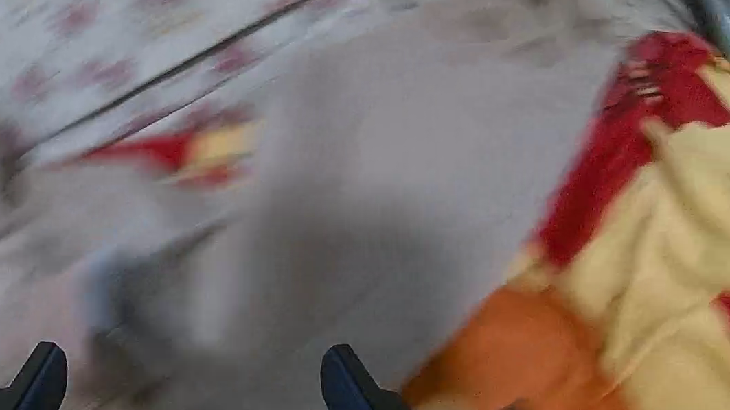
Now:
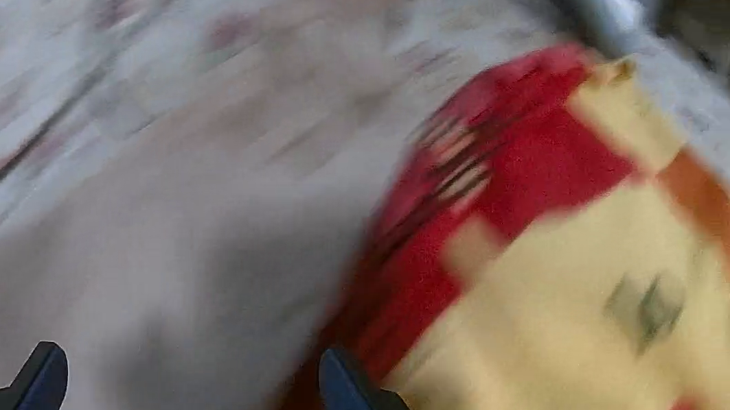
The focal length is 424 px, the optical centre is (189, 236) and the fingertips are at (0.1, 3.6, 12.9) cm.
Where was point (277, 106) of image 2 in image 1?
[515, 18]
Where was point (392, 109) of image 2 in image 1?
[603, 34]
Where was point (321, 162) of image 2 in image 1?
[551, 60]
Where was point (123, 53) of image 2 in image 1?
out of view
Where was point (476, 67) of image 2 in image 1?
[644, 31]
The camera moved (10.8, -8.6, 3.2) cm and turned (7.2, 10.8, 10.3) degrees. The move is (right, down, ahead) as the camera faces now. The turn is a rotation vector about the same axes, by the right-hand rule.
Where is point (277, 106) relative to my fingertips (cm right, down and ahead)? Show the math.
Same point in image 1: (515, 18)
Lens distortion: too large to triangulate
Depth ≈ 24.7 cm
Right of the camera ≈ 5.3 cm
Down from the camera ≈ -8.0 cm
Offset = (right, down, depth) - fingertips = (5.3, -8.0, 24.7) - (0.1, 3.6, 12.9) = (5.2, -11.6, 11.8) cm
Between the fingers? no
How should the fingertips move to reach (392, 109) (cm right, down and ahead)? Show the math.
Same point in image 1: (603, 34)
Lens distortion: too large to triangulate
Depth ≈ 19.8 cm
Right of the camera ≈ 10.7 cm
Down from the camera ≈ -6.7 cm
Offset = (right, down, depth) - fingertips = (10.7, -6.7, 19.8) - (0.1, 3.6, 12.9) = (10.6, -10.3, 6.9) cm
Between the fingers? no
